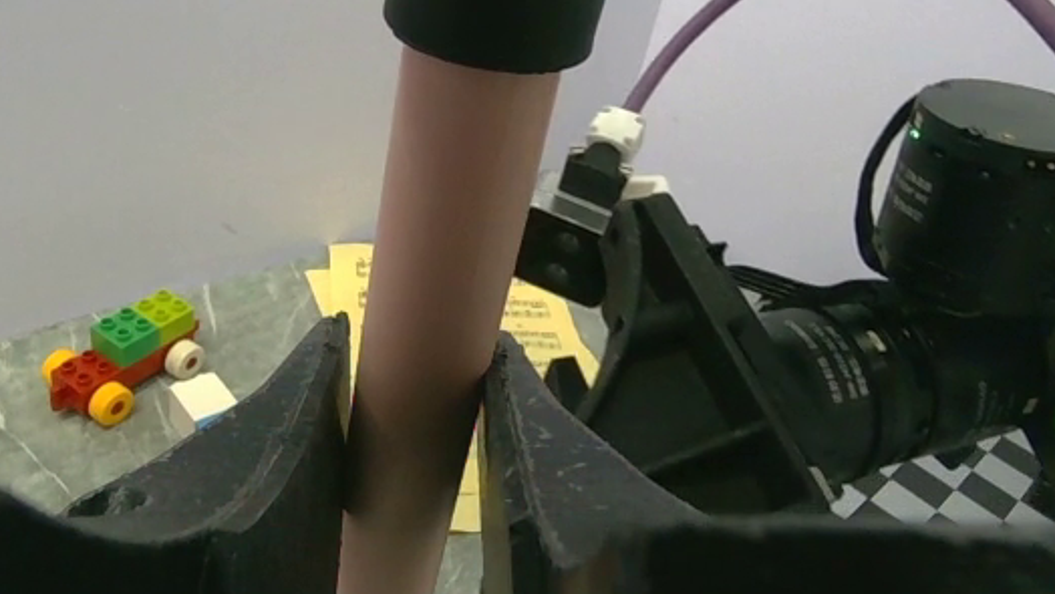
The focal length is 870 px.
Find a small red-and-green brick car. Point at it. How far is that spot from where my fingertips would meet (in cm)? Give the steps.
Where the fingertips would meet: at (422, 345), depth ~ 14.9 cm
Small red-and-green brick car: at (143, 343), depth ~ 58.9 cm
Ahead = object depth - fingertip depth = 58.9 - 14.9 = 44.0 cm
Right of the fingertips ~ -20.8 cm
Down from the fingertips ~ 5.0 cm
Straight-line distance = sqrt(ahead**2 + right**2 + down**2) = sqrt(44.0**2 + (-20.8)**2 + 5.0**2) = 48.9 cm
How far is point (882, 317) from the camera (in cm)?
26.6
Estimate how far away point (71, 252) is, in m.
0.633
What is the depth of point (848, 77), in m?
0.792
